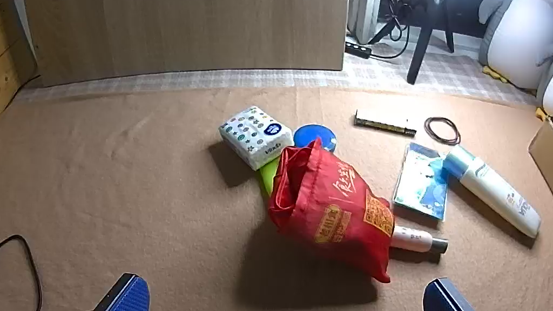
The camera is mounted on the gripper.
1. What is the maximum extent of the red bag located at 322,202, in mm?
Roughly 113mm.
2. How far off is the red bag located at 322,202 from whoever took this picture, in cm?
26.7cm.
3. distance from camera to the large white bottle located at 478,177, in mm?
It's 333mm away.
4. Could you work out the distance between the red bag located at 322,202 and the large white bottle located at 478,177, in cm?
roughly 20.1cm
